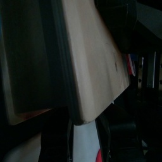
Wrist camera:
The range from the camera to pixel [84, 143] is 202 millimeters.
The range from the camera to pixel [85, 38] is 65 millimeters.
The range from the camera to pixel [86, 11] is 73 millimeters.
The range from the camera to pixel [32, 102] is 89 millimeters.
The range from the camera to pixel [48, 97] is 74 millimeters.
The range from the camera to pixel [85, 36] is 65 millimeters.
